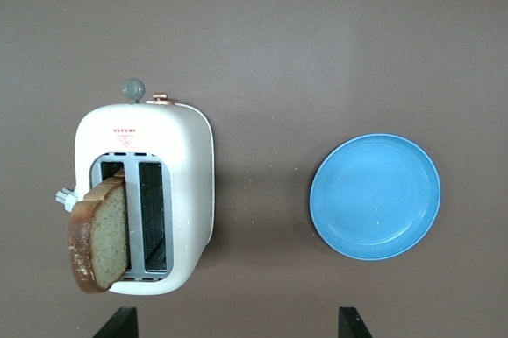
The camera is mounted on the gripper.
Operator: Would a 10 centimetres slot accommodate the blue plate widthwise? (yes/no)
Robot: No
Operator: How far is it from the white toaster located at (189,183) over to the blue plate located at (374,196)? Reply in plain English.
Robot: That's roughly 29.9 centimetres.
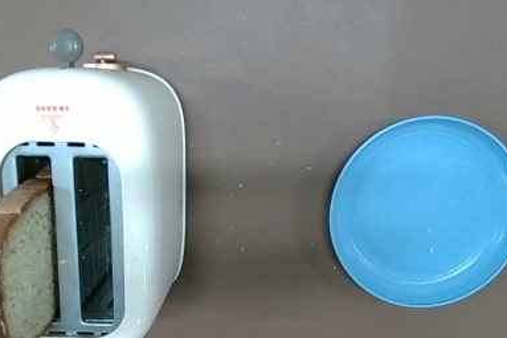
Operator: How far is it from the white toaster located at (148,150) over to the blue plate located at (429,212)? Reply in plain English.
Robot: That's roughly 30.8 centimetres.
